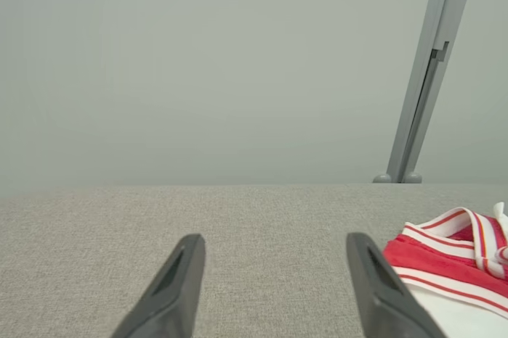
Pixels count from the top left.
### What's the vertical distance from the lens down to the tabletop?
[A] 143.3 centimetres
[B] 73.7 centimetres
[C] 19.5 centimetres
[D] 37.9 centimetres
C

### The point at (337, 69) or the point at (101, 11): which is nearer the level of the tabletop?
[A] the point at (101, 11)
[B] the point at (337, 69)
B

